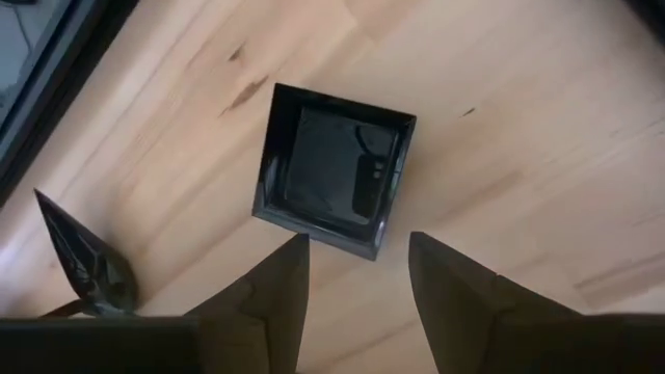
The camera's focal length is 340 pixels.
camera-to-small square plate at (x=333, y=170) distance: 152 millimeters
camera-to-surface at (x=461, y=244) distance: 143 millimeters
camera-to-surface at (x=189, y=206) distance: 193 millimeters
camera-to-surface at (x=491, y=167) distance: 134 millimeters
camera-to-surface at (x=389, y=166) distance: 143 millimeters
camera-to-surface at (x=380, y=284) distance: 159 millimeters
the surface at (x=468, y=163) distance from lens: 136 millimeters
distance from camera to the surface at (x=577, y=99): 120 millimeters
